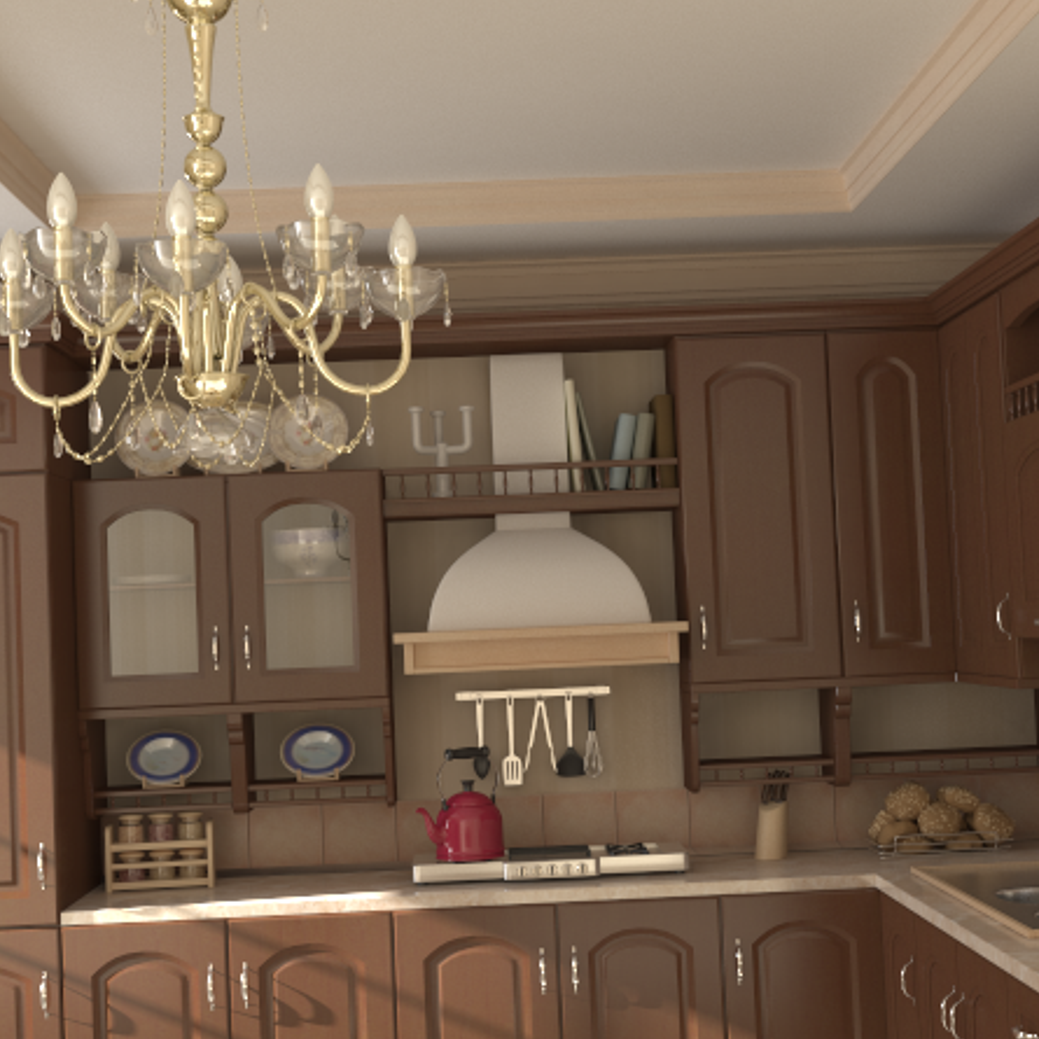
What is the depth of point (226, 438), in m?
5.569
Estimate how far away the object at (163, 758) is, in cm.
555.0
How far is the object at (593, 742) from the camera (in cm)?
569.2
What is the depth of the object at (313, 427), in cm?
555.7
